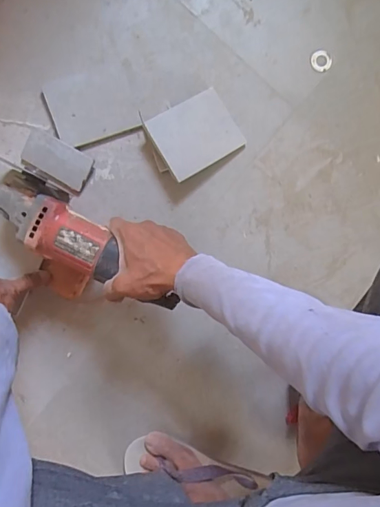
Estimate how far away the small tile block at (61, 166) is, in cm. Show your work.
Edges: (25, 143), (88, 181)
Real size ~ 10.3 cm
Size in pixels = sqrt((88 - 25)**2 + (181 - 143)**2) = 74 px
Focal length ~ 400 px
Depth = focal length * real size / size in pixels = 400 * 10.3 / 74 = 55.7 cm
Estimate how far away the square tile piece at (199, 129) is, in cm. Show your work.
Edges: (156, 152), (228, 111)
Real size ~ 11.5 cm
Size in pixels = sqrt((228 - 156)**2 + (152 - 111)**2) = 83 px
Depth = focal length * real size / size in pixels = 400 * 11.5 / 83 = 55.4 cm
